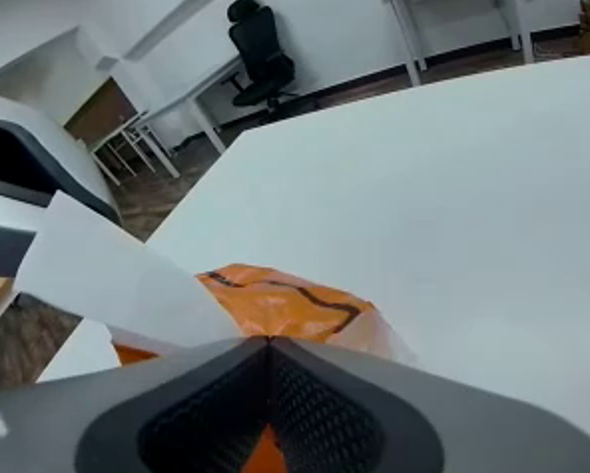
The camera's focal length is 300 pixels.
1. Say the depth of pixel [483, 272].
15.0 centimeters
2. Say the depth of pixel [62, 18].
216.6 centimeters
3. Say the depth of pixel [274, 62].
202.7 centimeters
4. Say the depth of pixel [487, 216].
17.1 centimeters
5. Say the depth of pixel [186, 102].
198.5 centimeters
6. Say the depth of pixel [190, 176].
270.6 centimeters
